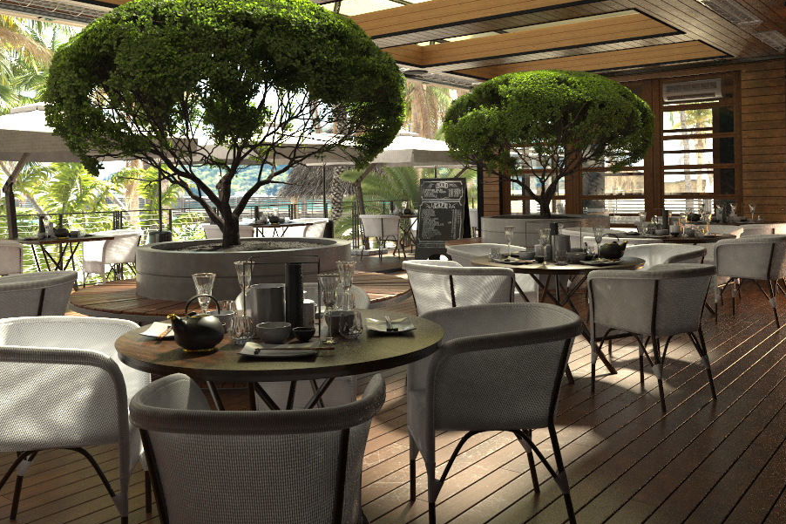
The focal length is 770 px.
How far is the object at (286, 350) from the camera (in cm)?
242.5
